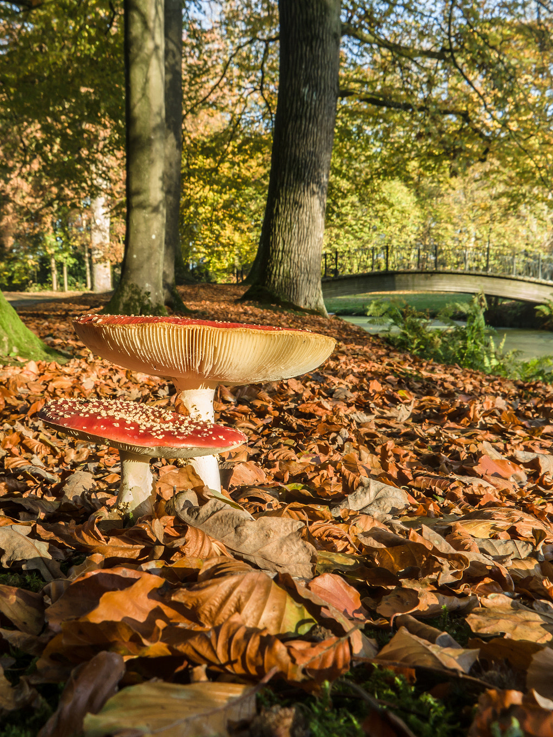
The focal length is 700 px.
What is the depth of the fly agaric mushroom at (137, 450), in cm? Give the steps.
Edges: (58, 431), (236, 431)
True size ≈ 9.4 cm
Size in the image = 236 − 58 = 178 px
Distance = focal length × true size ÷ size in the image = 700 × 9.4 ÷ 178 = 37.0 cm
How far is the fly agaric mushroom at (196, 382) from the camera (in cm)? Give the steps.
Edges: (82, 341), (335, 341)
True size ≈ 14.3 cm
Size in the image = 335 − 82 = 253 px
Distance = focal length × true size ÷ size in the image = 700 × 14.3 ÷ 253 = 39.6 cm
